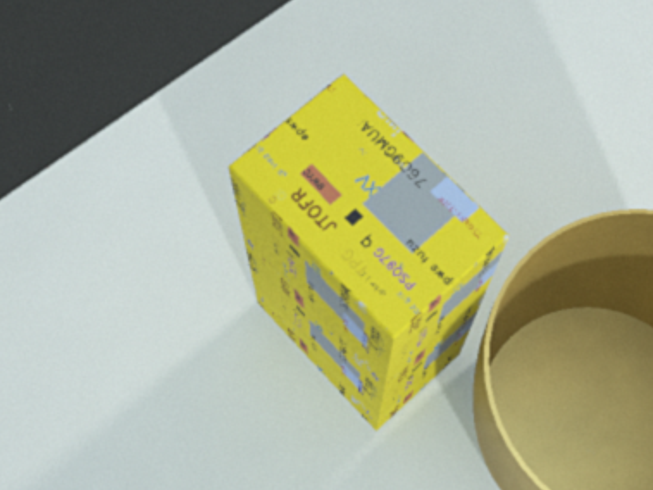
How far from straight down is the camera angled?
About 20 deg.

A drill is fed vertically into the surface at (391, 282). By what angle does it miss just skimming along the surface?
About 90 deg.

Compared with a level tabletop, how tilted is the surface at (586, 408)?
About 0 deg.

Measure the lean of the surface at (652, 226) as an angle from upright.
About 1 deg.

